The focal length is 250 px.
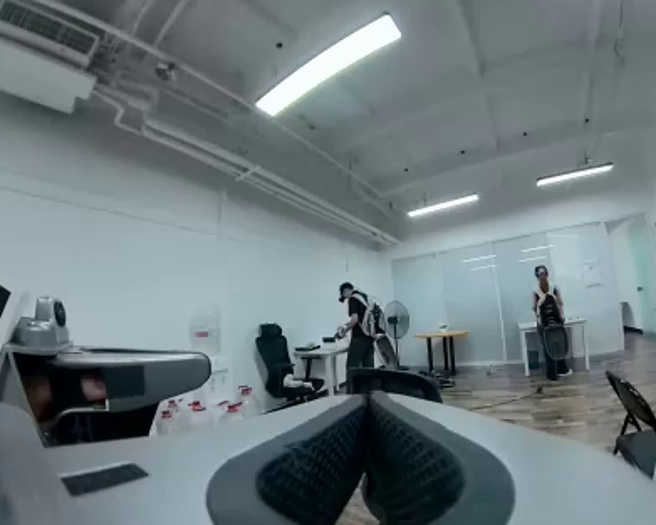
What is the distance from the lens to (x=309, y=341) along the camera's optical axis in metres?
4.217

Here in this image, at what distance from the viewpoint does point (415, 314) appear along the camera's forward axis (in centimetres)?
598.3

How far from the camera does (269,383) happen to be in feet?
10.390

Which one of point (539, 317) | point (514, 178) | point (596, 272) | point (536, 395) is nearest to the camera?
point (536, 395)

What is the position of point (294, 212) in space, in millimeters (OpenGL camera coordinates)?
(-614, 909, -4614)

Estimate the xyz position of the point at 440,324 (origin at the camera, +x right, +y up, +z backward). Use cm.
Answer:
(261.3, -146.6, -552.8)

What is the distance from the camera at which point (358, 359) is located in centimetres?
357.6

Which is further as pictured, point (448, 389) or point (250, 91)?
point (448, 389)

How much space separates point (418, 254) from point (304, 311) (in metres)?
3.540

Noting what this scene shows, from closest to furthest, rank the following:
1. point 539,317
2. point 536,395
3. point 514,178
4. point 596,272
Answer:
1. point 536,395
2. point 539,317
3. point 596,272
4. point 514,178

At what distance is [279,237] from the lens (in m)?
4.202

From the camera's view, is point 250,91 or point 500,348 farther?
point 500,348

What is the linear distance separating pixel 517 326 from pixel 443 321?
166.5 cm

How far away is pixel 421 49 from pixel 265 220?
3282mm

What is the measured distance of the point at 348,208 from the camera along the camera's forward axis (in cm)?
547.2

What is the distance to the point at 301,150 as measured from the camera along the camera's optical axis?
4298 mm

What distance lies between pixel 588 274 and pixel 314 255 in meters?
5.694

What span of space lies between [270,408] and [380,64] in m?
4.866

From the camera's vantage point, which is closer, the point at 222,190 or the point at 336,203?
the point at 222,190

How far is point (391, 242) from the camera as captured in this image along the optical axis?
6505 mm

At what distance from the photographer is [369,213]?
617.9 cm

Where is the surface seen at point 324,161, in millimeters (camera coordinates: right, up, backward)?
(-87, 1885, -4642)

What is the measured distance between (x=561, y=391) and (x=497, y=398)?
0.923 m
